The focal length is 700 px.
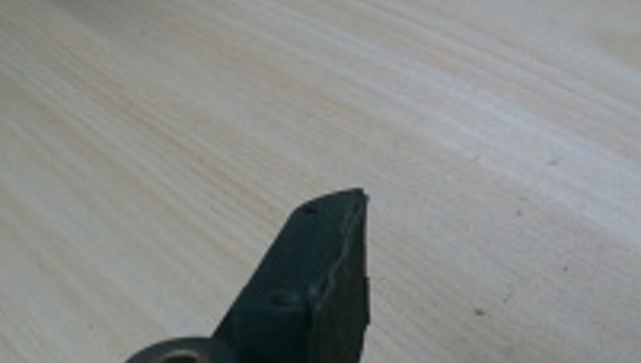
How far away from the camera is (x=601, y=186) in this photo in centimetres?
16.1

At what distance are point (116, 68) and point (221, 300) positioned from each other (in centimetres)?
10.8

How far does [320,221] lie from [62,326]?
0.416ft

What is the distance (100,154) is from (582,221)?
0.148 meters

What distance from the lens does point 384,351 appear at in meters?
0.158

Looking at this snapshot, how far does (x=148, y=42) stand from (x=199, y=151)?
60 millimetres

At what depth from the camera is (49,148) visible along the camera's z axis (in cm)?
24.0

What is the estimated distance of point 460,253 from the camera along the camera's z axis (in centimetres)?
16.5

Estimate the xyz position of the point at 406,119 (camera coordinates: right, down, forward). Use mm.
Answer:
(25, -17, 195)

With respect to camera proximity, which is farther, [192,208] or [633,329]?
[192,208]

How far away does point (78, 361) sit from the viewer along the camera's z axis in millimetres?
187

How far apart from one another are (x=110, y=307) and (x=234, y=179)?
46mm

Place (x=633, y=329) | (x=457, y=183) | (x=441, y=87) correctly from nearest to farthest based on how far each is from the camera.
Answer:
(x=633, y=329)
(x=457, y=183)
(x=441, y=87)

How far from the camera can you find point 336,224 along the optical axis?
0.300ft

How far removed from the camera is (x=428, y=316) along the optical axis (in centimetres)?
15.9

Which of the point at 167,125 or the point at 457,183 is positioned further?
the point at 167,125

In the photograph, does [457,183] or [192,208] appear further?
[192,208]

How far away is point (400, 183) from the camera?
0.183 metres

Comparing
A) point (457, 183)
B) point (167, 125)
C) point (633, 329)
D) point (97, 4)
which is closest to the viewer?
point (633, 329)

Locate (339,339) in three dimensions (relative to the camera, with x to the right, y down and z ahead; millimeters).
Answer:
(3, 19, 82)

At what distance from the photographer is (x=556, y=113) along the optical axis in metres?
0.178

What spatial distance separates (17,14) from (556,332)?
0.242 meters

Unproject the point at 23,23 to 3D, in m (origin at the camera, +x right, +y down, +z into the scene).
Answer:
(-0.109, -0.059, 0.287)
